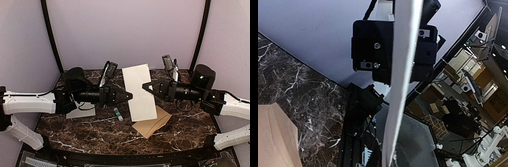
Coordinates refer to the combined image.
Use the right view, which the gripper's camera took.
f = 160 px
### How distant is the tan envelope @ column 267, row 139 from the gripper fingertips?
Approx. 359 millimetres.

